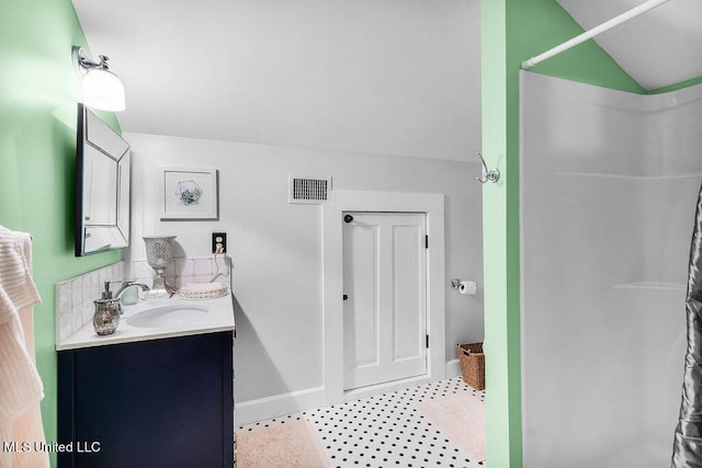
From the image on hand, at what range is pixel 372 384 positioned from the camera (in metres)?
2.73

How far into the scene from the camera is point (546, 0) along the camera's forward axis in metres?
1.40

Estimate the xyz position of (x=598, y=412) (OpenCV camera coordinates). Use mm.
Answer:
(1095, 791, 1471)

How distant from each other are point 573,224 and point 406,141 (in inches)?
56.4

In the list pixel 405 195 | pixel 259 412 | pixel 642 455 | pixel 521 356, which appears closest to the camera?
pixel 521 356

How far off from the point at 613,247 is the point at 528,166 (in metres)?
0.62

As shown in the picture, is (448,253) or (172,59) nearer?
(172,59)

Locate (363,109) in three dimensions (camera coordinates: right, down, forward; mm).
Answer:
(82, -813, 2160)

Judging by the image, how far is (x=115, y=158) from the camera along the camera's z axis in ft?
5.51

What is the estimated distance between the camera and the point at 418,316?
2.88 meters

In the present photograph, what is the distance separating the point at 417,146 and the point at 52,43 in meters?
2.17

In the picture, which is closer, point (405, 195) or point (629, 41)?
point (629, 41)

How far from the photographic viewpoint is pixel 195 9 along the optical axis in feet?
4.58

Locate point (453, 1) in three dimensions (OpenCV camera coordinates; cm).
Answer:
(45, -103, 147)

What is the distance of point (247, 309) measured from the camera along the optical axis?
2.34 meters

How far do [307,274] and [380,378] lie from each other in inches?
43.1

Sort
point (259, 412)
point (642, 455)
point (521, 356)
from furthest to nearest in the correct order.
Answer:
point (259, 412) → point (642, 455) → point (521, 356)

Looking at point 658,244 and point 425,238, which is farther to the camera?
point 425,238

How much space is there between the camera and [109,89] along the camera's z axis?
129 cm

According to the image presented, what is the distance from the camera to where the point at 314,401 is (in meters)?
2.50

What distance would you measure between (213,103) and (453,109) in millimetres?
1545

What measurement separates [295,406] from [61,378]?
5.19ft

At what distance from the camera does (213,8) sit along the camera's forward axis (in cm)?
140
